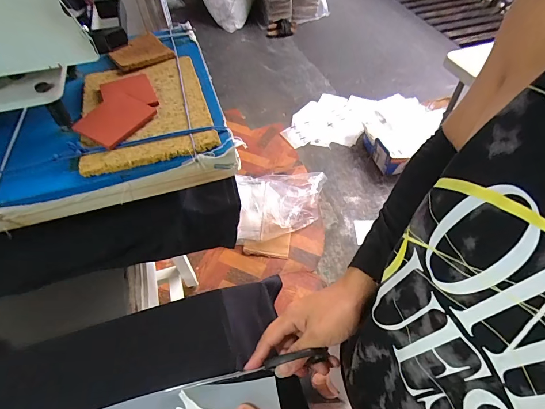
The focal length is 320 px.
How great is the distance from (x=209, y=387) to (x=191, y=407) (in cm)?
2.8

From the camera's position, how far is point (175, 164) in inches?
17.28

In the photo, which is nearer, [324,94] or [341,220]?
[341,220]

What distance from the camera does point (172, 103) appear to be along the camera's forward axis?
50.6 cm

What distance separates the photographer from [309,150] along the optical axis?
2.055 m

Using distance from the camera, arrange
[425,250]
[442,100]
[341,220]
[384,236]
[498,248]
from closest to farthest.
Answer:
[498,248]
[425,250]
[384,236]
[341,220]
[442,100]

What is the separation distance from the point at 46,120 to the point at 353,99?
2.266 m

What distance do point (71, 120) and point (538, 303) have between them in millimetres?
563

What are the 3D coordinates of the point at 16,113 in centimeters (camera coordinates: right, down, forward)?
(-34.1, -12.1, 43.0)

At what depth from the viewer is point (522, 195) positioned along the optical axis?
173 mm

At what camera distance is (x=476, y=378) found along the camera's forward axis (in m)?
0.215

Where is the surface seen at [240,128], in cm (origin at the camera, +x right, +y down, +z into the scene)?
(-22.2, -52.2, 220.5)

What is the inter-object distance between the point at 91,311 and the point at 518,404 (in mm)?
566

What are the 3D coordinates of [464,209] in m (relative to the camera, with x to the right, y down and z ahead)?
(0.127, 0.003, 0.210)

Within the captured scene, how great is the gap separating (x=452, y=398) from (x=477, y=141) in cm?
18.6

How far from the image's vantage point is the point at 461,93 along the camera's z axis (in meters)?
1.219

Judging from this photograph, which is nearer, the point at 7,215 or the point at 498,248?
the point at 498,248

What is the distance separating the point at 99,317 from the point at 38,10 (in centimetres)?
43.3

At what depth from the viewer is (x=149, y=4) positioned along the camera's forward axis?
1.360 m

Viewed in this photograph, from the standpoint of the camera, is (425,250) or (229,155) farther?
(229,155)

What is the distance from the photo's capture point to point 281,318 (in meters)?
0.367

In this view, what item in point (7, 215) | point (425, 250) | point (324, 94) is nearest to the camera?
point (425, 250)

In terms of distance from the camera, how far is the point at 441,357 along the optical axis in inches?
9.33
